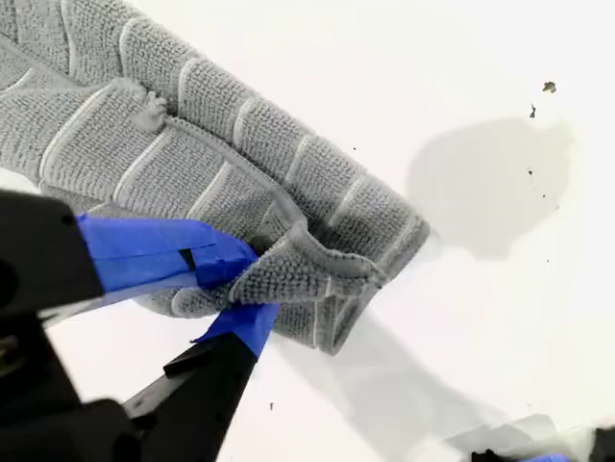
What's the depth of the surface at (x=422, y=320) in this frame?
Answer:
~17.8 cm
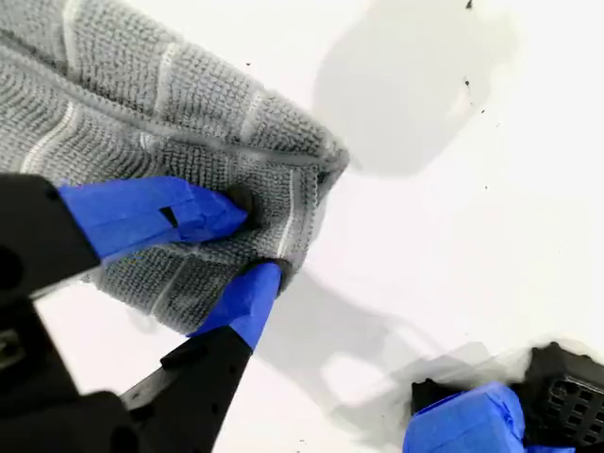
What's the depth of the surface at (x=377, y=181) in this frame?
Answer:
~13.8 cm
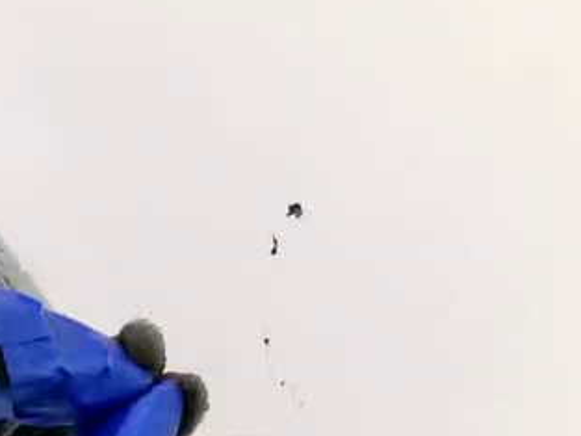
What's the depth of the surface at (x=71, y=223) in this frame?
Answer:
~20.3 cm
